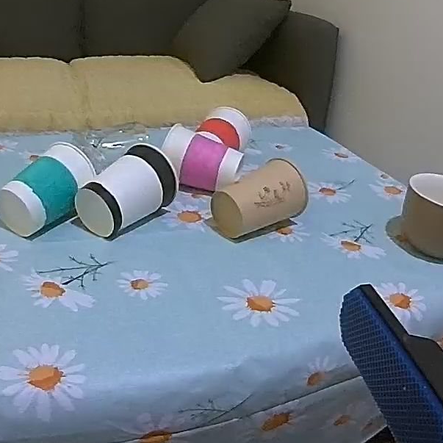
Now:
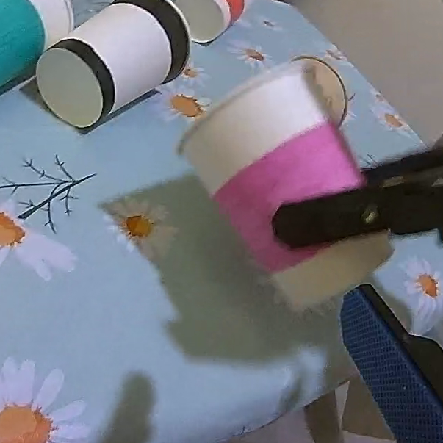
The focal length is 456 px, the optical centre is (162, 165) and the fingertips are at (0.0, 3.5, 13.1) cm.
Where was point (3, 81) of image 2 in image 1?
[56, 215]
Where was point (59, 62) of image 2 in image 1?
[87, 199]
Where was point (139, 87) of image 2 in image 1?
[144, 208]
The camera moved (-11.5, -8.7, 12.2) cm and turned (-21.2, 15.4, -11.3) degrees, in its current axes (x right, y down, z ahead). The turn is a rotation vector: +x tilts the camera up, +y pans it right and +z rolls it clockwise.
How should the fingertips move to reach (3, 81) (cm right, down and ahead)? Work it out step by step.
Same point in image 1: (56, 215)
Lens distortion: significant, but it mostly cancels in the depth
Corrected for the turn = (56, 215) rotated by (21.2, -15.4, 11.3) degrees = (-85, 0)
Parallax in x = -85 - 3 = -88 px
Pixels from centre = -85 - 162 = -247 px
Depth = (focal length · move right - pixels from centre · move ahead) / parallax = (456 · (-11.5) - (-247) · 12.2) / (-88) = (-5244 - (-3013.4)) / (-88) = -2230.6 / (-88) = 25.3 cm
Right of the camera ≈ -9.4 cm
Down from the camera ≈ -4.9 cm
Offset = (right, down, depth) - fingertips = (-9.4, -4.9, 25.3) - (0.0, 3.5, 13.1) = (-9.4, -8.4, 12.2) cm
Between the fingers? no
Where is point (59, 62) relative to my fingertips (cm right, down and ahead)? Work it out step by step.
Same point in image 1: (87, 199)
Lens distortion: small
Corrected for the turn = (87, 199) rotated by (21.2, -15.4, 11.3) degrees = (-44, -10)
Parallax in x = -44 - 59 = -103 px
Pixels from centre = -44 - 162 = -206 px
Depth = (focal length · move right - pixels from centre · move ahead) / parallax = (456 · (-11.5) - (-206) · 12.2) / (-103) = (-5244 - (-2513.2)) / (-103) = -2730.8 / (-103) = 26.5 cm
Right of the camera ≈ -6.2 cm
Down from the camera ≈ -6.2 cm
Offset = (right, down, depth) - fingertips = (-6.2, -6.2, 26.5) - (0.0, 3.5, 13.1) = (-6.2, -9.7, 13.4) cm
Between the fingers? no
